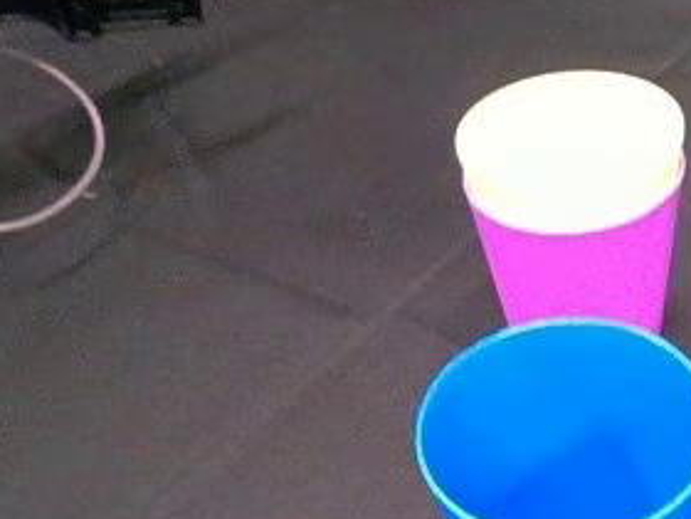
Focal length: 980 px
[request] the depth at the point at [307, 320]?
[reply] Around 14.7 inches
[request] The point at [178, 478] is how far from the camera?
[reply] Around 12.8 inches
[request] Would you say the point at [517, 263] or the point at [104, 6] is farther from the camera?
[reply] The point at [104, 6]
